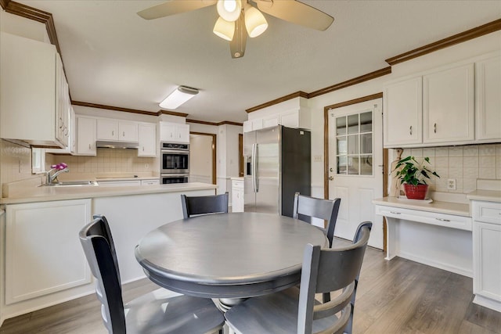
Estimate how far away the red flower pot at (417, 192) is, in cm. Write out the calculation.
Endpoints: (404, 190), (427, 191)
Actual span ≈ 26.1 cm
Span in pixels = √((427 − 404)² + (191 − 190)²) = 23 px
Focal length ≈ 230 px
Depth = focal length × actual span ÷ span in pixels = 230 × 26.1 ÷ 23 = 261.0 cm
